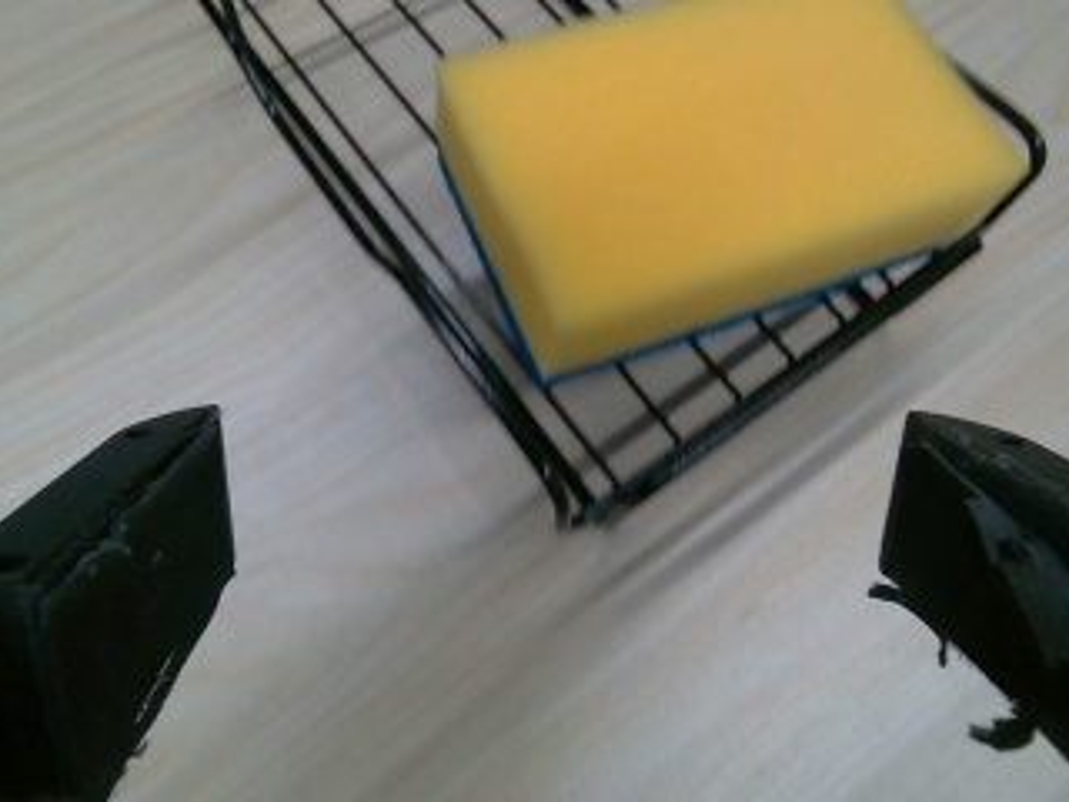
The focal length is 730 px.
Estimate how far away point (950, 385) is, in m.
0.206
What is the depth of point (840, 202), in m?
0.149
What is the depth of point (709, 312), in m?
0.152
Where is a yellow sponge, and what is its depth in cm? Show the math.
Pixel: (709, 152)
Opposite edges: (476, 226), (949, 68)
Span in the image = √((949 - 476)² + (226 - 68)²) = 499 px
True span ≈ 11.4 cm
Depth = focal length × true span / span in the image = 730 × 11.4 / 499 = 16.7 cm
